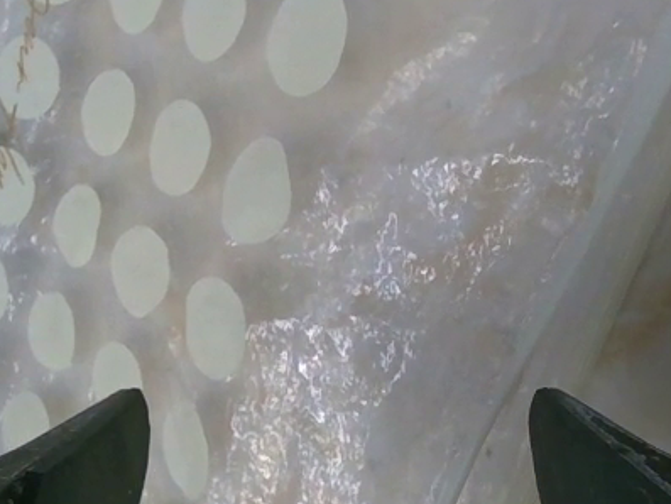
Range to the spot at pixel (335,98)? Its depth is about 20.4 cm.
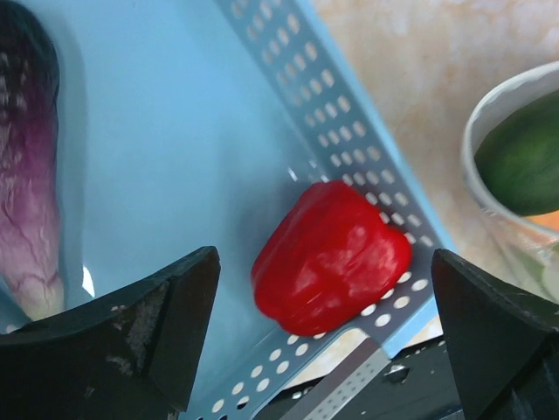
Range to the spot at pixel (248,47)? Its depth is about 23.8 cm.
